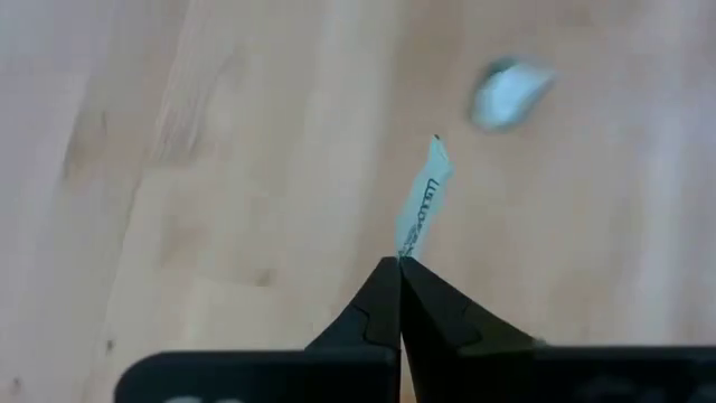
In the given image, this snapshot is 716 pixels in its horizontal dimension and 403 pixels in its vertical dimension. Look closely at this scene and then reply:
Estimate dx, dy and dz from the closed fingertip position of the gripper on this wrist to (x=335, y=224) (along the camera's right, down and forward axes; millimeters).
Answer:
(-27, -7, 124)

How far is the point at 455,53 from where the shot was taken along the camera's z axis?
10.04 inches

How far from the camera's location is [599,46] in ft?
0.883

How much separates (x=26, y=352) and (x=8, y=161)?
112 millimetres

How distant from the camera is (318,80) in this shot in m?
0.241

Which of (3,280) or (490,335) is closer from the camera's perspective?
(490,335)

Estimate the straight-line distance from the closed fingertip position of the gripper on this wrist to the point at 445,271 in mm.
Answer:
139

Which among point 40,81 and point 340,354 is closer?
point 340,354

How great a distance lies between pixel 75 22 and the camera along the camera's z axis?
227mm

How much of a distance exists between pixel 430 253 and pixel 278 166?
0.374 feet

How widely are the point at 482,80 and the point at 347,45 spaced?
0.098 m

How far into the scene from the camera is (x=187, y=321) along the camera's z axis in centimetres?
21.7

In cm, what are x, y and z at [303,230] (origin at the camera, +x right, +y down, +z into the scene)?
(-3.6, 1.6, 23.0)

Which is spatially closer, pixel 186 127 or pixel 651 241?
pixel 186 127

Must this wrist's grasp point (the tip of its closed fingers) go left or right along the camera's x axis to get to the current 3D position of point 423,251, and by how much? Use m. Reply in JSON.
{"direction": "right", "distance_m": 0.031}

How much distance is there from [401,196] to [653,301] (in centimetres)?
19.5

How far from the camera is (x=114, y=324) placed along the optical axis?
0.696 feet

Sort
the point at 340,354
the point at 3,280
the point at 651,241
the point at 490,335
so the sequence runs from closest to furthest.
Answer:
the point at 340,354 → the point at 490,335 → the point at 3,280 → the point at 651,241

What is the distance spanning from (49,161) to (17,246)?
5.3 cm

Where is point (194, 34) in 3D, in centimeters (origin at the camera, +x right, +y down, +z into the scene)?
(-10.9, -11.2, 23.5)

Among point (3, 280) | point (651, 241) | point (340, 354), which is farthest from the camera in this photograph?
point (651, 241)

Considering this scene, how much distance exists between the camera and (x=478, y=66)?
0.839 ft

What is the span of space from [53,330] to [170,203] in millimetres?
97

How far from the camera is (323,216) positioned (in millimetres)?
233

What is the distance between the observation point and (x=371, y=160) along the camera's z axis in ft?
0.788

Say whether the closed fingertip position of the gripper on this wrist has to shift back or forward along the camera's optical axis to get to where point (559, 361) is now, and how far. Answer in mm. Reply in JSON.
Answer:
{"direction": "back", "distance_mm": 75}

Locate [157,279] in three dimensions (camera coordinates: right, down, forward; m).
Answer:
(-0.123, 0.045, 0.217)
